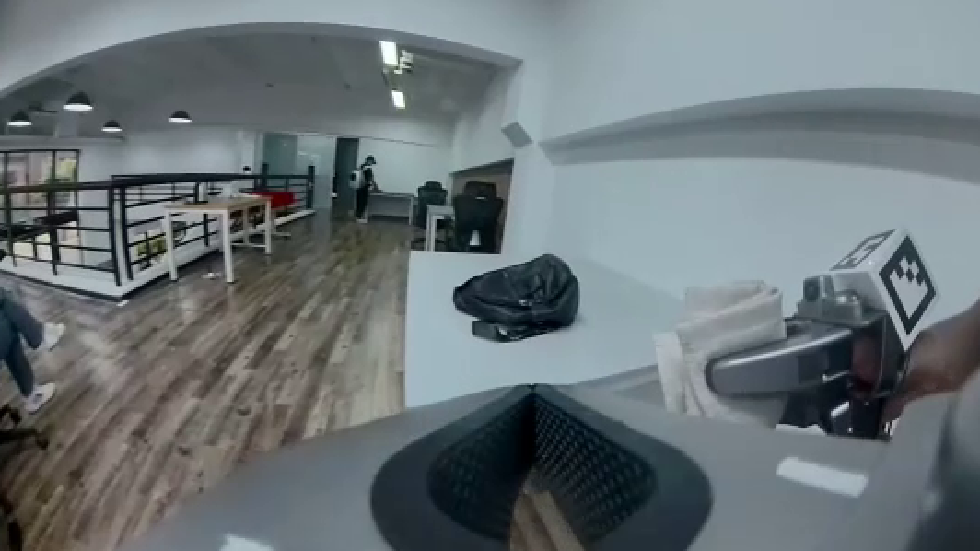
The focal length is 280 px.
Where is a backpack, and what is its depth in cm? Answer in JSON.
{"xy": [518, 292], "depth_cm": 77.0}
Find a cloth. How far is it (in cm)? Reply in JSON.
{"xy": [723, 338], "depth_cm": 16.2}
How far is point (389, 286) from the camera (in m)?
2.69
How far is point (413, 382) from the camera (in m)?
0.43
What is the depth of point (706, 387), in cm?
16.0
